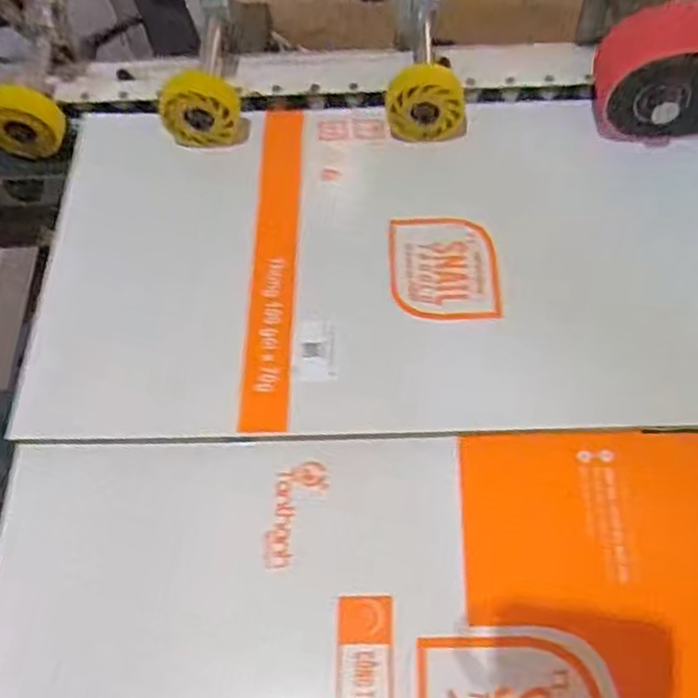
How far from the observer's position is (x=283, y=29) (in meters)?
2.126

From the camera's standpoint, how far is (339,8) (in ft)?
6.909

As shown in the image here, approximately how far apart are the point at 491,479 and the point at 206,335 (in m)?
0.476

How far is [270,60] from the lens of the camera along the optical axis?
2.972ft

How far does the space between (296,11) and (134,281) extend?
1.504 meters

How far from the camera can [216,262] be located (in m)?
0.928

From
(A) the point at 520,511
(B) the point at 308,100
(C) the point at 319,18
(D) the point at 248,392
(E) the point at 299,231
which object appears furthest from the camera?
(C) the point at 319,18

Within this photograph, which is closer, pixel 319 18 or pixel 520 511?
pixel 520 511

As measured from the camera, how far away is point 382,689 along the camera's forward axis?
0.537 meters

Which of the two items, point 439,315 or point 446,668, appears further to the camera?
point 439,315

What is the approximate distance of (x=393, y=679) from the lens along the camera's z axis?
538mm

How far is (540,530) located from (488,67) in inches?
20.02

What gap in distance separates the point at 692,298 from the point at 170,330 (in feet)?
1.944

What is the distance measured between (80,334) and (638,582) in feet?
2.060

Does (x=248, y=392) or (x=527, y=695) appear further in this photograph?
(x=248, y=392)

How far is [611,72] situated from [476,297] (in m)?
0.257

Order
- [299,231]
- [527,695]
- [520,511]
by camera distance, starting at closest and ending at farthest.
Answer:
[527,695], [520,511], [299,231]

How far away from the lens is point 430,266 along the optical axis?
0.696 m

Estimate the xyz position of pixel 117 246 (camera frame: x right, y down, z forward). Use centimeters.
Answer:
(-26.1, -11.5, 85.6)

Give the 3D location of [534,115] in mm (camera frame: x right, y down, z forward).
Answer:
(196, -246, 786)

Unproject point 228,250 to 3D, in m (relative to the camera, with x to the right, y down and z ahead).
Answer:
(-0.149, -0.121, 0.931)

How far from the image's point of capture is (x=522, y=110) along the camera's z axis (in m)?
0.786

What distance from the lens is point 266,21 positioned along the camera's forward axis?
2.023 meters
